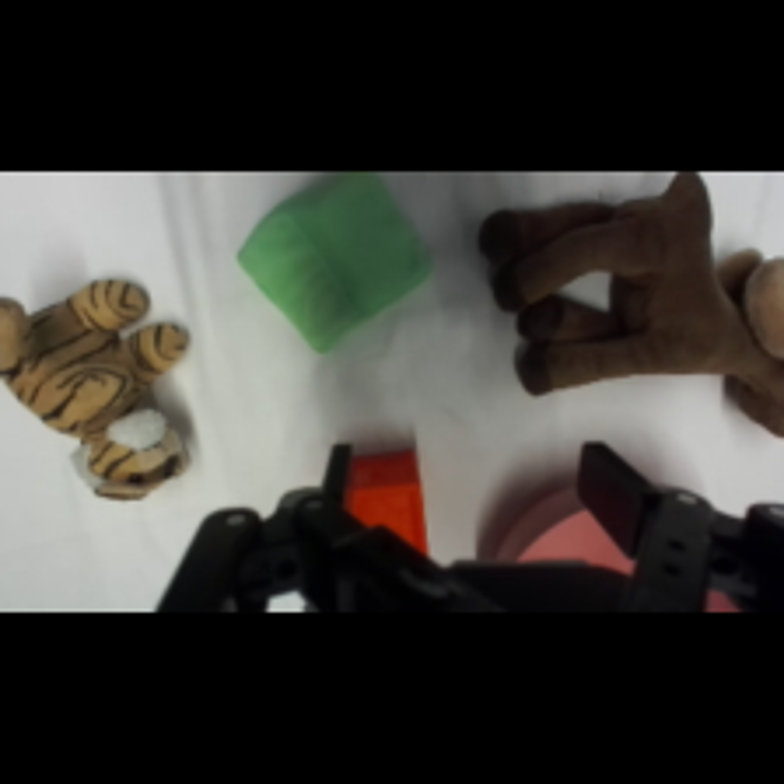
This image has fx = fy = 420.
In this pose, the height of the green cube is 45 mm.
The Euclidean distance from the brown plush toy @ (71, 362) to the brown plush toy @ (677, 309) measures 347 mm.
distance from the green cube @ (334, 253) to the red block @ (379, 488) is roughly 141 mm
